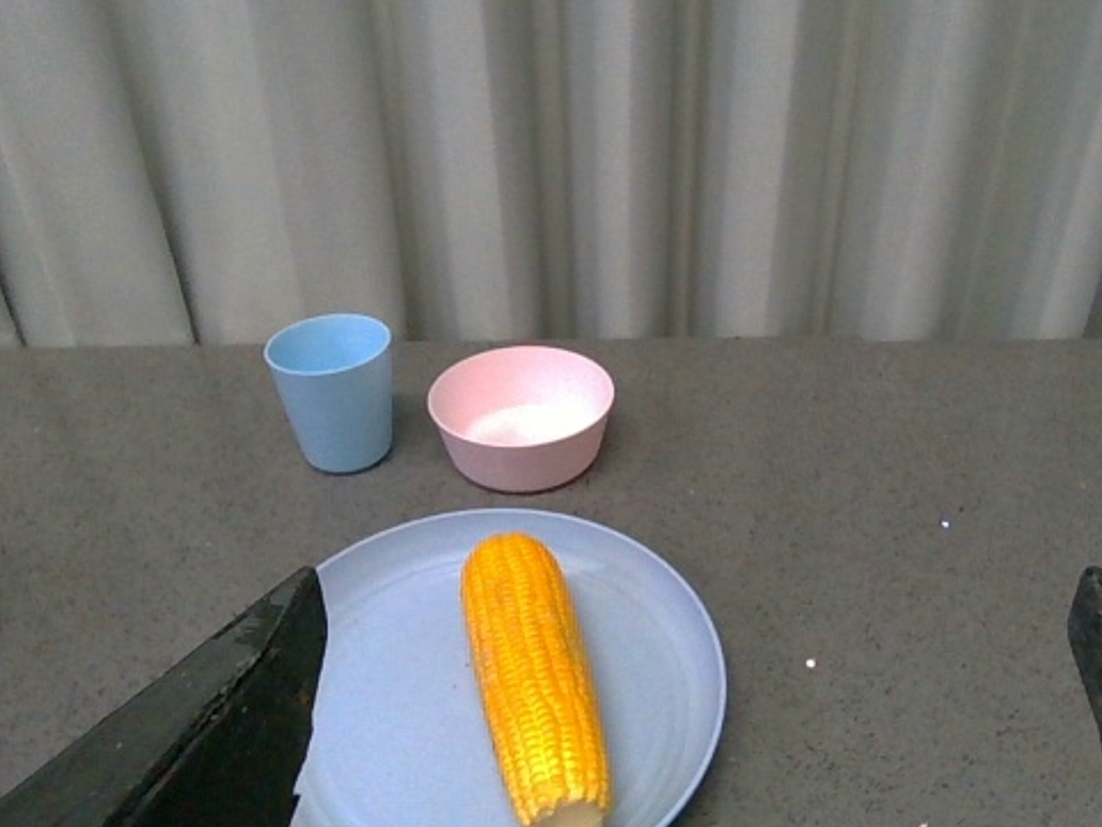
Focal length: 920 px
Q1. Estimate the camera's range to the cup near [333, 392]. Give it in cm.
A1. Roughly 55.0 centimetres.

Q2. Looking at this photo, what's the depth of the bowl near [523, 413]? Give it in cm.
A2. Roughly 63.6 centimetres.

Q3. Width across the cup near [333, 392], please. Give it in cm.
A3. Roughly 6.7 centimetres.

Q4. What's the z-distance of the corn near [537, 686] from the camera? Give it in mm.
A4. Roughly 376 millimetres.

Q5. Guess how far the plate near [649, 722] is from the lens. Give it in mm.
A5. Roughly 404 millimetres.

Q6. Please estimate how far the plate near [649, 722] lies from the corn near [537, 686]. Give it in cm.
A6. Roughly 6.1 centimetres.

